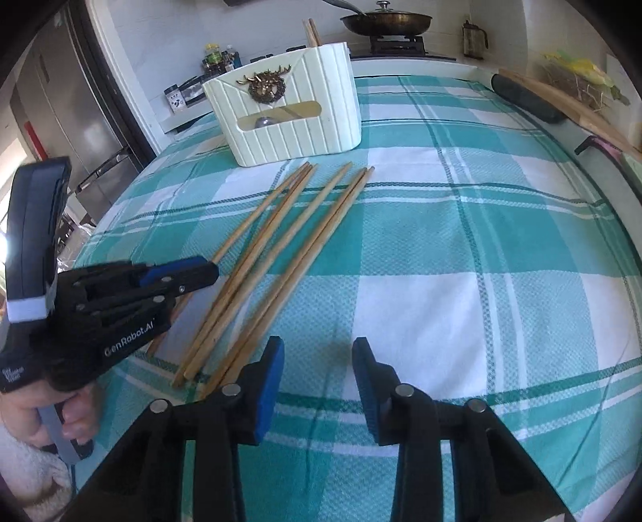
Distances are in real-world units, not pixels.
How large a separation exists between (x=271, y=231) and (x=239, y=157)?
146 millimetres

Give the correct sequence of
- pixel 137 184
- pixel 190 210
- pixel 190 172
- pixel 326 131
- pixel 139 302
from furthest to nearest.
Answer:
pixel 137 184 > pixel 190 172 > pixel 190 210 > pixel 326 131 > pixel 139 302

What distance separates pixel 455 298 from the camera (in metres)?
0.13

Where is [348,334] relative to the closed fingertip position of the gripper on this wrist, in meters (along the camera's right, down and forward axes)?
(0.016, -0.006, 0.002)

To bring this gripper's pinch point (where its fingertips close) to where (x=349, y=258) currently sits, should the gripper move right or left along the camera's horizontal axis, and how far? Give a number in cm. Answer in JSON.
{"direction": "right", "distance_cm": 2.0}

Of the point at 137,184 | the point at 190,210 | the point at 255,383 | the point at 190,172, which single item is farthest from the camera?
the point at 137,184

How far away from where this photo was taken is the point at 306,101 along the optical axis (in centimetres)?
19.6

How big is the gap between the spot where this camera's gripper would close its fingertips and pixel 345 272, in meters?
0.05

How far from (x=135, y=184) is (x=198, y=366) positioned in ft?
1.66

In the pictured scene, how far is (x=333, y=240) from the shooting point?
0.17 m

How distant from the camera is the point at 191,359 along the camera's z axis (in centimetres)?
13.7

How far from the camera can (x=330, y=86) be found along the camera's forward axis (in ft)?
0.59

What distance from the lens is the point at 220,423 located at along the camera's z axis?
2.37 inches

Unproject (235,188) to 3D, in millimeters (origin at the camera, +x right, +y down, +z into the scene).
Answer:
(-91, -99, 251)

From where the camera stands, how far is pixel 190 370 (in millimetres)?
130

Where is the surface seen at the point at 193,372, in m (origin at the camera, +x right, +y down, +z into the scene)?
(-0.076, 0.059, 0.131)

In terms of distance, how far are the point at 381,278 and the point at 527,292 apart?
100mm

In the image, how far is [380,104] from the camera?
32.9 cm

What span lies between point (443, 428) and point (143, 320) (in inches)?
5.44

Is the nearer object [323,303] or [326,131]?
[323,303]

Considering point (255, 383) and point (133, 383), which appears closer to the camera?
point (255, 383)

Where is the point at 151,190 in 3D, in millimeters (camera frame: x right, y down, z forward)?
(-288, -151, 339)

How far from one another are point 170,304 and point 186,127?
2.765 feet

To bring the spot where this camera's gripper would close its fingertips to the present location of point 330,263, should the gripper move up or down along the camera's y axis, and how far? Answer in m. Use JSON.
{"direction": "up", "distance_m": 0.046}

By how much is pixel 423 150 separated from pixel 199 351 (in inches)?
10.79

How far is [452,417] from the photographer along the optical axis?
0.06m

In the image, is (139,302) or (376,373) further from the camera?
(139,302)
